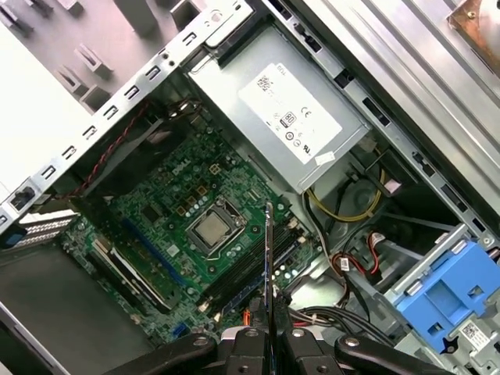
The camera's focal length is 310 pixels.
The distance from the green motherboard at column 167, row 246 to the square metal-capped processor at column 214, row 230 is 2.5 inches.
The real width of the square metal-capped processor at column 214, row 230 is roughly 2.0 inches.
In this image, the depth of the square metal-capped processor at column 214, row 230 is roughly 15.3 inches.
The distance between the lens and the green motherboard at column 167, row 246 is 15.5 inches.
